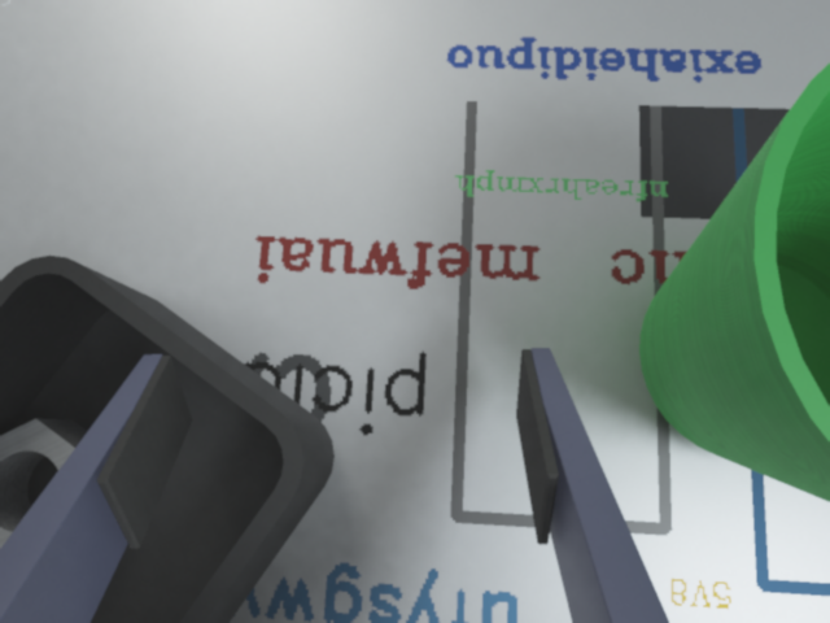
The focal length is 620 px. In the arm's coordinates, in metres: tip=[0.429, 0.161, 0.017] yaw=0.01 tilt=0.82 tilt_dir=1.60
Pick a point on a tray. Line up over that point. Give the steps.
Tray: at (217, 458)
Going straight down, the gripper lands at: (366, 394)
Error right in the picture ≈ -0.042 m
Error up in the picture ≈ -0.018 m
Picture right, in the arm's axes = (cos(yaw), sin(yaw)) = (cos(0.01), sin(0.01)) = (1.000, 0.010)
Picture up, in the arm's axes = (-sin(yaw), cos(yaw)) = (-0.010, 1.000)
Move = error right × picture right + error up × picture up = -0.042 × (1.000, 0.010) + (-0.018) × (-0.010, 1.000) = (-0.042, -0.018) m
New position = tip + move = (0.429, 0.161) + (-0.042, -0.018) = (0.387, 0.143) m
Distance to move = √((-0.042)² + (-0.018)²) = 0.046 m
Lined up already (within 0.02 m)? 0.046 ≥ 0.02, so no
